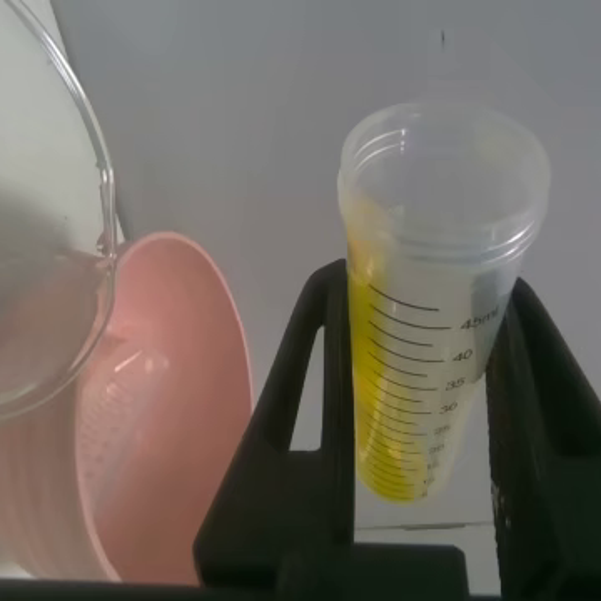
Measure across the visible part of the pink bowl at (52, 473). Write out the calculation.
Physical size: about 13.9 cm
Edge pixels: (25, 567), (240, 327)
Size in the image = sqrt((240 - 25)^2 + (567 - 327)^2) = 322 px
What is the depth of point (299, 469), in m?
0.076
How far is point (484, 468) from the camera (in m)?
0.374
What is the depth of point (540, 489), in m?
0.073
